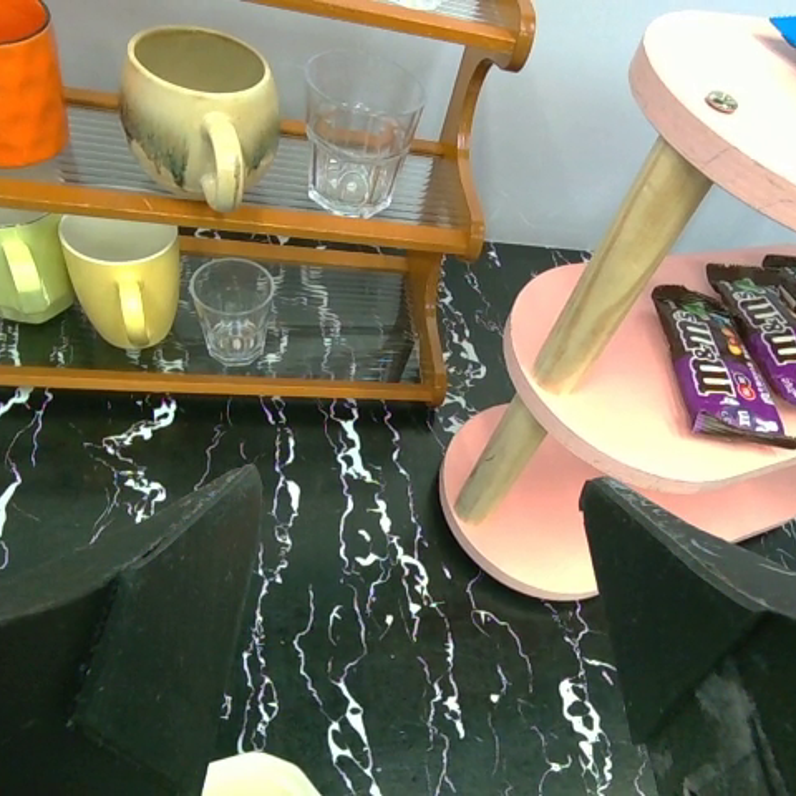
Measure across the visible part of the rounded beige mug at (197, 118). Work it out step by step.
True size ~ 9.8 cm
Endpoints: (119, 113), (280, 124)
Apparent size = sqrt((280 - 119)**2 + (124 - 113)**2) = 161 px
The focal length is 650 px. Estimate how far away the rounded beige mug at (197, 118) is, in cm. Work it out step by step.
Distance = focal length * true size / apparent size = 650 * 9.8 / 161 = 39.6 cm
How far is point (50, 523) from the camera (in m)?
0.443
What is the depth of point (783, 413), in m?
0.399
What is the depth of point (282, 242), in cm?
67.1
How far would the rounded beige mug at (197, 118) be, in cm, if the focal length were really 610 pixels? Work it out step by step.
Distance = focal length * true size / apparent size = 610 * 9.8 / 161 = 37.1 cm
